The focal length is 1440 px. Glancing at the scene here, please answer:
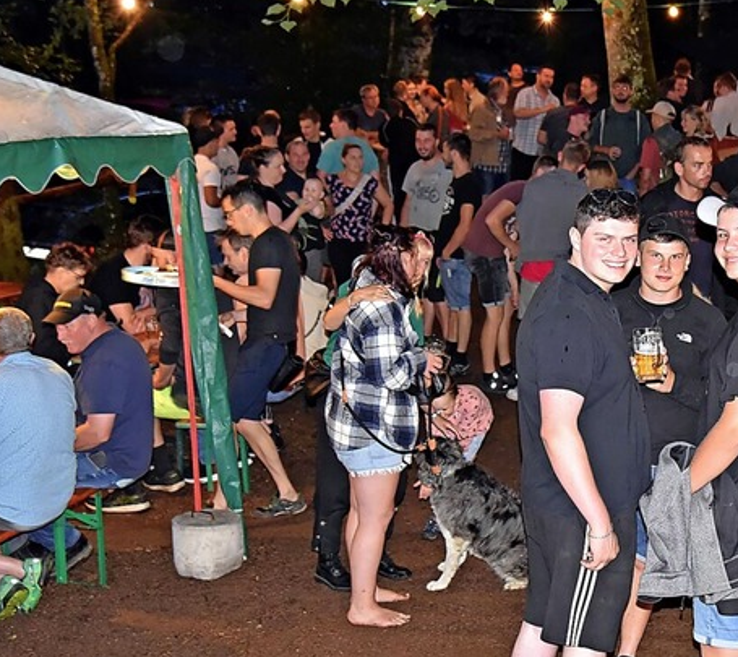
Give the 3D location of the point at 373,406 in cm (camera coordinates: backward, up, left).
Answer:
(-604, -33, -2)

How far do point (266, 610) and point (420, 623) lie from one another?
2.40 feet

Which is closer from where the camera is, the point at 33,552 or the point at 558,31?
the point at 33,552

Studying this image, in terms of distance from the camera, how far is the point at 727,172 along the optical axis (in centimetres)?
1146

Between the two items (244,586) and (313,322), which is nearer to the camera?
(244,586)

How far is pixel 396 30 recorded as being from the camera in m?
25.5

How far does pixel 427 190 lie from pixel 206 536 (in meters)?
4.76

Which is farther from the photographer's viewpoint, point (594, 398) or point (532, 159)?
point (532, 159)

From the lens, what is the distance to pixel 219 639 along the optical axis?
20.8ft

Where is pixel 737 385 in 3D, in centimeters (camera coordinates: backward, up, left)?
(-432, -17, -110)

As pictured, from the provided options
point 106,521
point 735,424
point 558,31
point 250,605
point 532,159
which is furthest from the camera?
point 558,31

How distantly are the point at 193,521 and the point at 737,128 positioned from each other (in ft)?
34.4

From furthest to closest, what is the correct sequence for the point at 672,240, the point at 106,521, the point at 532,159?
the point at 532,159
the point at 106,521
the point at 672,240

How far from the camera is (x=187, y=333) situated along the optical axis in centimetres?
729

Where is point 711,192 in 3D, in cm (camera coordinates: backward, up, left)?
(-1137, 107, -269)

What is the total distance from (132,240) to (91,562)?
2311 millimetres

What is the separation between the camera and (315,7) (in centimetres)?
2634

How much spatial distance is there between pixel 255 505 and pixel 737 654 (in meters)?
4.16

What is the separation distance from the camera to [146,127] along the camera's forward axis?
6916 millimetres

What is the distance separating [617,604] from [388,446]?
1.74 m

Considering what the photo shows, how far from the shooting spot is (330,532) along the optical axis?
6.84 metres

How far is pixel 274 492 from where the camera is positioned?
848 cm

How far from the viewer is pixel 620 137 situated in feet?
44.0
